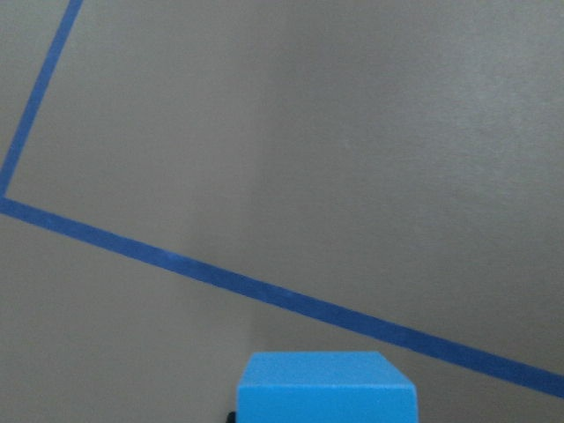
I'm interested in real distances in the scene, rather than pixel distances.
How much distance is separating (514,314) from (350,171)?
106 mm

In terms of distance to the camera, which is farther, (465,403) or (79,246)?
(79,246)

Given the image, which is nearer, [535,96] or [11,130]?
[535,96]

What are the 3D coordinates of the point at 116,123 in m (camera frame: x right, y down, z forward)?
(-0.101, -0.053, 0.249)

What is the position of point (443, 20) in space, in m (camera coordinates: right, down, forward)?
(0.091, -0.107, 0.229)

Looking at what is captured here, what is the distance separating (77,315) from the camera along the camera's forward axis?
230mm

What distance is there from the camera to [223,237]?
0.738 ft

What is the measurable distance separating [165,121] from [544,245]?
21.6 centimetres

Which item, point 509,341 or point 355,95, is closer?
point 509,341

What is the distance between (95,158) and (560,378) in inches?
10.73

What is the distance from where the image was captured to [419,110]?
22.1 centimetres

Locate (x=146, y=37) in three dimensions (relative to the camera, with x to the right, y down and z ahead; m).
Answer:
(-0.086, -0.110, 0.258)

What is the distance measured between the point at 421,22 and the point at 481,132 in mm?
73

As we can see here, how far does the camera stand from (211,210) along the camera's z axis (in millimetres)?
229

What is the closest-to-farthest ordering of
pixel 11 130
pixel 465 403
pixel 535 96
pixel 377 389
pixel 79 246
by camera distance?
pixel 377 389, pixel 465 403, pixel 535 96, pixel 79 246, pixel 11 130

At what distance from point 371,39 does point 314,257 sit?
0.425 ft

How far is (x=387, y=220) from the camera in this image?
0.213 m

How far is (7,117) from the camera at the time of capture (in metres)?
0.264

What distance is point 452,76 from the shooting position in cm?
22.2

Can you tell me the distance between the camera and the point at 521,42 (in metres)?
0.219

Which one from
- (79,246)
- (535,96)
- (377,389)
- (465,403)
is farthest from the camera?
(79,246)

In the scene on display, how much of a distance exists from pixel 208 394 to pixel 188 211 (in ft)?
0.321

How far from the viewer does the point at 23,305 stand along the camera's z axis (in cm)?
23.7
